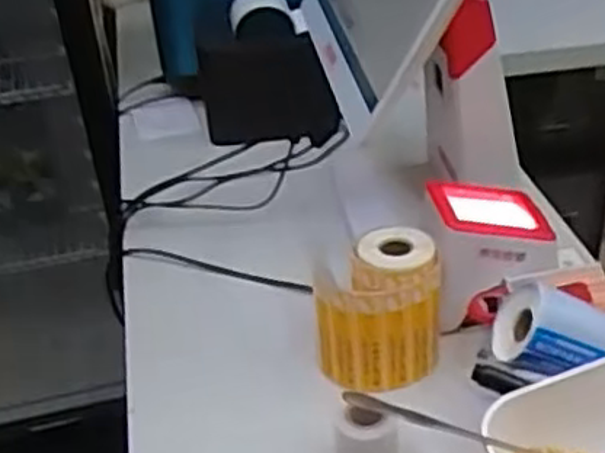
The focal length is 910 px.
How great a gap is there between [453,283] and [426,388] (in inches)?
4.44

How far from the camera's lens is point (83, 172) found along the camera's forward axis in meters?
1.561

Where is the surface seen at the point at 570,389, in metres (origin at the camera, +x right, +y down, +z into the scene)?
(0.185, 0.112, 0.604)

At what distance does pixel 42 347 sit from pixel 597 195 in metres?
1.134

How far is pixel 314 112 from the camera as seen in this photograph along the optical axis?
1139 mm

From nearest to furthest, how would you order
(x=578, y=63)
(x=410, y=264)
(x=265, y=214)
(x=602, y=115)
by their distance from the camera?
(x=410, y=264)
(x=265, y=214)
(x=578, y=63)
(x=602, y=115)

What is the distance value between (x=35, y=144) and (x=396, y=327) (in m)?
0.972

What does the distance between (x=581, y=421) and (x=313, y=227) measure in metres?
0.428

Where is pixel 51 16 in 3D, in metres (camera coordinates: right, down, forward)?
(-0.387, -0.324, 1.489)

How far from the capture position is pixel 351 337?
73.7 cm

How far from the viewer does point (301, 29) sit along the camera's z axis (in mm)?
1170

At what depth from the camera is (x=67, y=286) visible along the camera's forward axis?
1.685m

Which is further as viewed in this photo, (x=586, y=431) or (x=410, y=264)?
(x=410, y=264)

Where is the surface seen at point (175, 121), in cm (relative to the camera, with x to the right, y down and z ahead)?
(-17.1, -14.2, 127.6)

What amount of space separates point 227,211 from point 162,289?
0.124m

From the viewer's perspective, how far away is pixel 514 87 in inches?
61.79

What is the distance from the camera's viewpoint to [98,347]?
1.799 m

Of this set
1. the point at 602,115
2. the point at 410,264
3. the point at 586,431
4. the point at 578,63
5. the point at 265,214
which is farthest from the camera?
the point at 602,115

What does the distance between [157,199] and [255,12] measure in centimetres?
27.4

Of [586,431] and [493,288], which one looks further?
[493,288]

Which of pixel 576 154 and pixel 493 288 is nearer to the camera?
pixel 493 288

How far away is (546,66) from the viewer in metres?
1.402

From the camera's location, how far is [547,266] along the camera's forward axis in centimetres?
78.5
